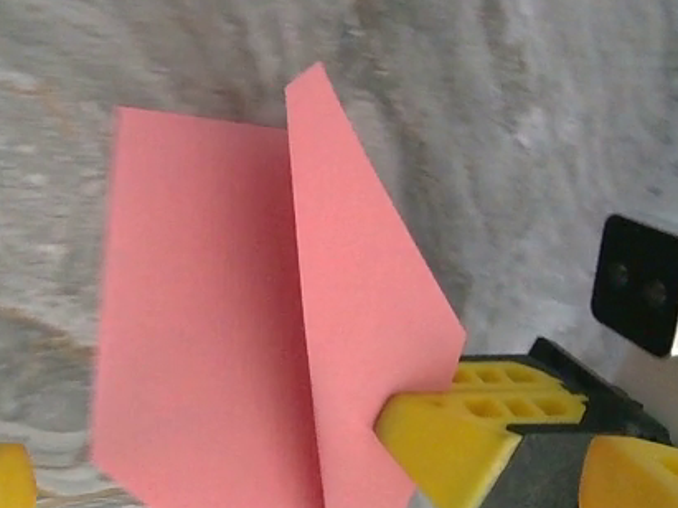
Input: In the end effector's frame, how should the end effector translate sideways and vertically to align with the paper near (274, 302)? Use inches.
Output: 0.4 in to the left, then 1.5 in down.
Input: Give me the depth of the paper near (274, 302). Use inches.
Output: 8.2 in.
